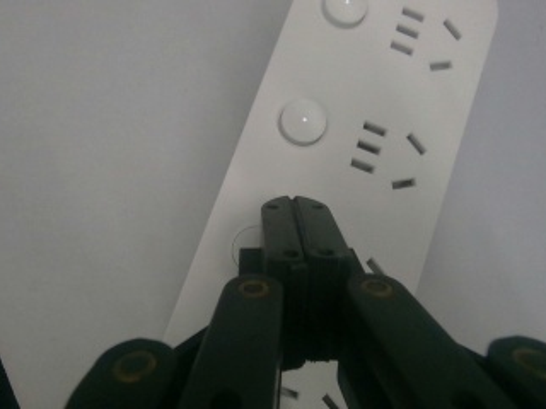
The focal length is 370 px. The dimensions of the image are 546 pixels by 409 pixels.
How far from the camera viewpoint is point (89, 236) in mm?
132

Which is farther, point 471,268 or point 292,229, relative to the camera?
point 471,268

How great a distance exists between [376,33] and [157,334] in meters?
0.13

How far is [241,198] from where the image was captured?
112 mm

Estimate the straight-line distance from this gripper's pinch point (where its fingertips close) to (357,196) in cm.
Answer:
2.6

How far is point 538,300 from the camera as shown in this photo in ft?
0.52

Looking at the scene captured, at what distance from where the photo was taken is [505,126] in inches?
6.46

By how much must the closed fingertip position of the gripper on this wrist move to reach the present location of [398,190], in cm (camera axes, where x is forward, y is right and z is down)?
(0.5, 3.7, -1.1)

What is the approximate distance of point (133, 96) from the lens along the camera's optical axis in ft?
0.46

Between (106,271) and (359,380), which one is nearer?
(359,380)

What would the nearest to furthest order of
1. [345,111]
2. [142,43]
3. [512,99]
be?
[345,111] → [142,43] → [512,99]

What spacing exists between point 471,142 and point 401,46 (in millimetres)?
61

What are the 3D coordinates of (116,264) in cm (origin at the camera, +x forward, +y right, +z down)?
(13.3, -5.7, 2.2)

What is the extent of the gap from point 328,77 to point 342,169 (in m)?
0.03

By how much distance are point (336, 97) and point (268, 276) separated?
7.0 centimetres

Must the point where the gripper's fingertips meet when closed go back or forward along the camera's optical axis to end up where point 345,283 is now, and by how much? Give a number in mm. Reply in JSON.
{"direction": "back", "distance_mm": 40}

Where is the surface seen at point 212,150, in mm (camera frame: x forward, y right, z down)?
(143, -24, -21)

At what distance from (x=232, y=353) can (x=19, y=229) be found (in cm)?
11.5

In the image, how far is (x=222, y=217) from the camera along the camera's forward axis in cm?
11.0

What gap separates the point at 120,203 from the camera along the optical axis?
13.5cm

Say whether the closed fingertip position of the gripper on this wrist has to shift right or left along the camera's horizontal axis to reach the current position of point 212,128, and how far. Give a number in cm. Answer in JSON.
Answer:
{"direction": "left", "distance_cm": 2.6}

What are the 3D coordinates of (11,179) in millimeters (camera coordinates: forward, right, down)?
(130, -96, -9)

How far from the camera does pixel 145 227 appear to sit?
0.14 metres

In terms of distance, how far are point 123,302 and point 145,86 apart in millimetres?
83

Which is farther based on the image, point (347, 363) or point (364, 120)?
point (364, 120)

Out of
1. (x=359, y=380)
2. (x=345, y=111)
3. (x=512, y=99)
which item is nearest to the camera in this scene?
(x=359, y=380)

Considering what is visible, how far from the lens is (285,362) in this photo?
0.08m
